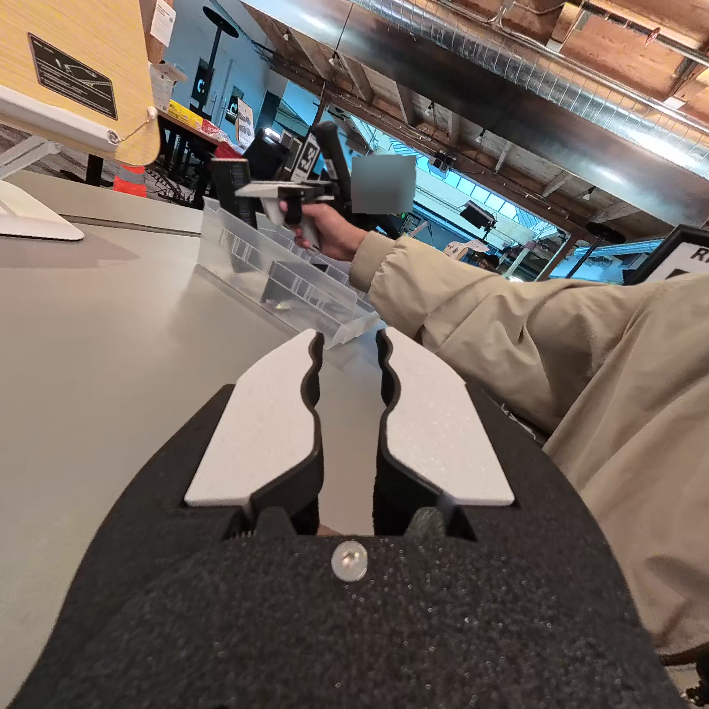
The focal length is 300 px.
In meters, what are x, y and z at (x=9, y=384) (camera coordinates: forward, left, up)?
(0.187, 0.218, -0.019)

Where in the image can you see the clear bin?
(291, 276)

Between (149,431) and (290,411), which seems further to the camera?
(149,431)

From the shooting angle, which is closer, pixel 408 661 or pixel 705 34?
pixel 408 661

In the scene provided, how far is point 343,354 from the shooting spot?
0.470m

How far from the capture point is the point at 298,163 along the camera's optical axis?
1.694 metres

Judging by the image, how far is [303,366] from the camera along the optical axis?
0.101 meters

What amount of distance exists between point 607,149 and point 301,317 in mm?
4456

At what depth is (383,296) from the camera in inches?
18.52

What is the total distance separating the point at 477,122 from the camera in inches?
142.43

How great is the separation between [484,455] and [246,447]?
0.188ft

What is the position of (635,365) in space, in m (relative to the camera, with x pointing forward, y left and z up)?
(0.319, -0.302, -0.012)

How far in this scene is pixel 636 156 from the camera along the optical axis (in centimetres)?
311.9

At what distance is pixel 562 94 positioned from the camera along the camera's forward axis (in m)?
2.831

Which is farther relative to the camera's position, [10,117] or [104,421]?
[10,117]

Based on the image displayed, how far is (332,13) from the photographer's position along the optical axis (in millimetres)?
3652

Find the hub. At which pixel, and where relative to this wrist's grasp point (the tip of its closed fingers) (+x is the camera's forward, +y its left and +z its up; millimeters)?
(232,192), offset (304, 182, 234)

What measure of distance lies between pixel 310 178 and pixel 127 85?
1.908 meters

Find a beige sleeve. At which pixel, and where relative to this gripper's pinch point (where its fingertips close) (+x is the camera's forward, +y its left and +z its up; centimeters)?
(537, 345), offset (26.4, -25.2, 0.2)

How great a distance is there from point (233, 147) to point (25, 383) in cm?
328.0
